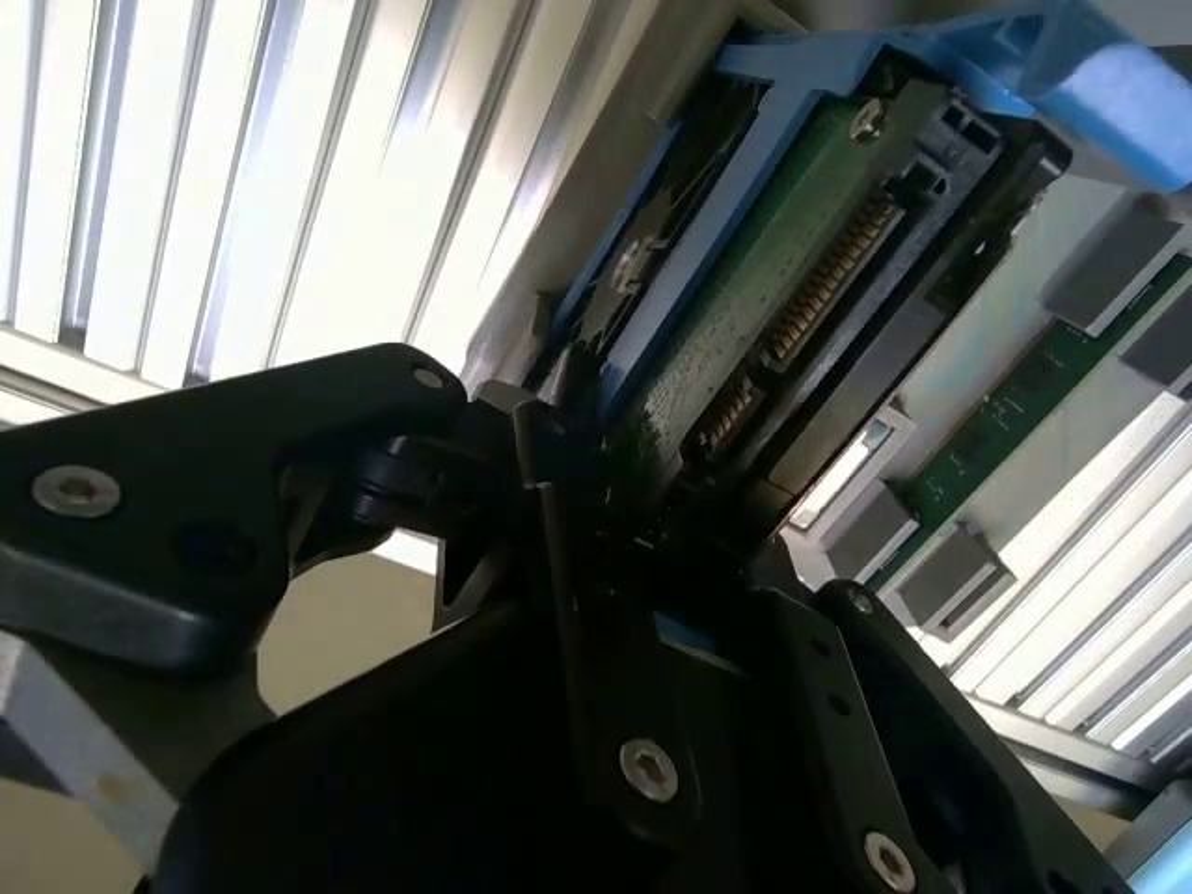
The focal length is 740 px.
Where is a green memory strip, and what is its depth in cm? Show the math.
Position in the image: (1062, 354)
Edges: (996, 388), (1035, 427)
Size in pixels = √((1035 − 996)² + (427 − 388)²) = 55 px
True size ≈ 1.8 cm
Distance = focal length × true size ÷ size in pixels = 740 × 1.8 ÷ 55 = 24.2 cm
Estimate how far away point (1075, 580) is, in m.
0.295
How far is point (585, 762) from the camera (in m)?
0.061
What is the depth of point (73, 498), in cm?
6.4
